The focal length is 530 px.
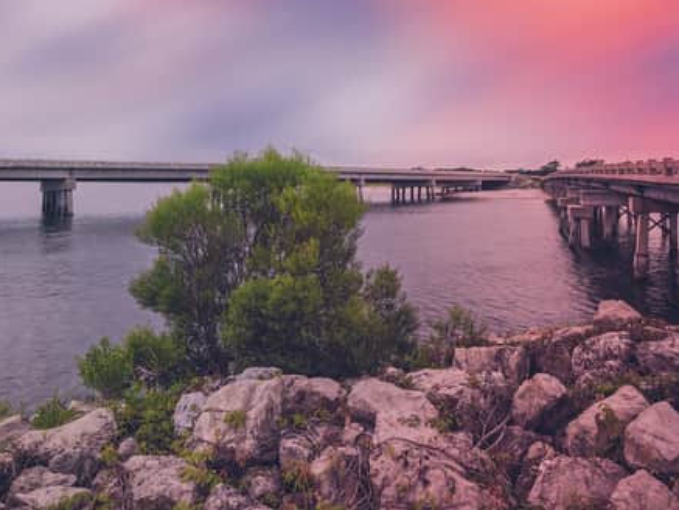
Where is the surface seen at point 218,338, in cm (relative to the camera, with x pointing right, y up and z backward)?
(-355, -229, -1708)

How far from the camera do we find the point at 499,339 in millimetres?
14629

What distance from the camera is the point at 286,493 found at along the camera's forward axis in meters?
8.40

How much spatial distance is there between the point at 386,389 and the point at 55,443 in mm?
5763

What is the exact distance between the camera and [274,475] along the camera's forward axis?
341 inches

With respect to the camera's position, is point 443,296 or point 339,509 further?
point 443,296

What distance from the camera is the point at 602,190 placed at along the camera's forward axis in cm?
5006

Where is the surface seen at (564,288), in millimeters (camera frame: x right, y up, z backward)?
(15329, -1948, -35320)

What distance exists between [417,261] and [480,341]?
31.2 meters

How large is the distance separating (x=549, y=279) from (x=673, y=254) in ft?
46.6

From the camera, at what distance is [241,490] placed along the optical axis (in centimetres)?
854

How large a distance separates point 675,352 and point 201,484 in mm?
8141

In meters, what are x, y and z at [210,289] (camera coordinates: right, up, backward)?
(-3.80, -0.85, -16.85)

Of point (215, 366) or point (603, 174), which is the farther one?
point (603, 174)

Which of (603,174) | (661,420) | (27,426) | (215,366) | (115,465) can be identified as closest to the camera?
(661,420)

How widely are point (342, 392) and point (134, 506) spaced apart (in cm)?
434

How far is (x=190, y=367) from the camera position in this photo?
16.7 meters

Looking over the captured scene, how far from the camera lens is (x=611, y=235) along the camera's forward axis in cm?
5659

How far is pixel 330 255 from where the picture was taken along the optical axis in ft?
52.3

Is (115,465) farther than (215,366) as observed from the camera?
No

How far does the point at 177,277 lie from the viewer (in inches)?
662

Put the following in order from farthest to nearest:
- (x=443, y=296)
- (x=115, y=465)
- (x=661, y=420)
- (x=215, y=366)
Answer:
1. (x=443, y=296)
2. (x=215, y=366)
3. (x=115, y=465)
4. (x=661, y=420)

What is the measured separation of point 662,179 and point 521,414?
90.0ft
